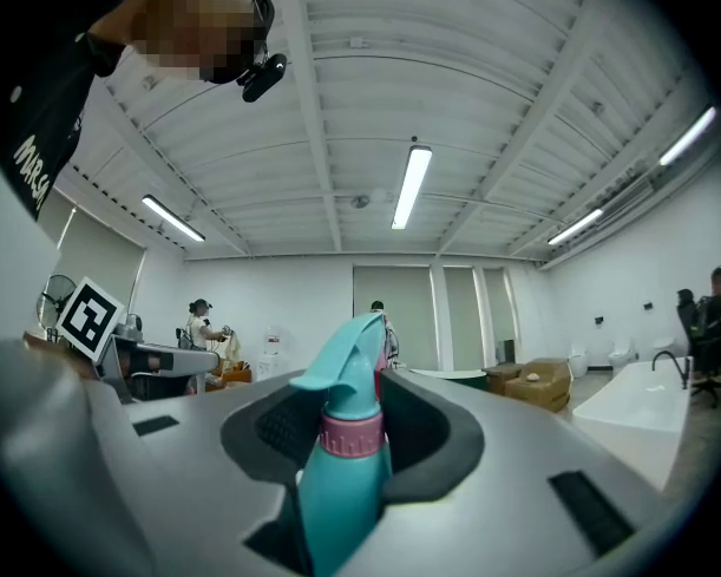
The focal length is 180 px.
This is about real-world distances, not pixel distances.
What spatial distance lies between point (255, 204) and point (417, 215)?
7.596 feet

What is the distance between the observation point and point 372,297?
319.2cm

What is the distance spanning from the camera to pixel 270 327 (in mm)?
2624

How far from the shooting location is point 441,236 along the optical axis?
9.711 ft

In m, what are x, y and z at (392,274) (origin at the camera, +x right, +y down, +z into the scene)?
(0.601, -0.266, 3.319)

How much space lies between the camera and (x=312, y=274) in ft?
10.384

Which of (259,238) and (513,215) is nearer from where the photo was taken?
(513,215)

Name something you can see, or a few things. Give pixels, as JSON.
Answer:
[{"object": "spray bottle", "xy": [346, 464]}]

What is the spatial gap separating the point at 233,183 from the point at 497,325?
4779 mm

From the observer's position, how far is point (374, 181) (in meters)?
1.850

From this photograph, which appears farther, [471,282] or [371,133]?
[471,282]

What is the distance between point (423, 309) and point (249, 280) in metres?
3.313

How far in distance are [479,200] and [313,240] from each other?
266.7 cm

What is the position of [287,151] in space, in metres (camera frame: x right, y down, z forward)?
(-0.717, -1.346, 1.411)

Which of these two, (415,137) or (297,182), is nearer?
(415,137)

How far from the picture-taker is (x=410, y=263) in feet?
10.882

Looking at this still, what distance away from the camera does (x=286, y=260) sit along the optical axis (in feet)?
10.591

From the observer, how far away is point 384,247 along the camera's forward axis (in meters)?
3.147
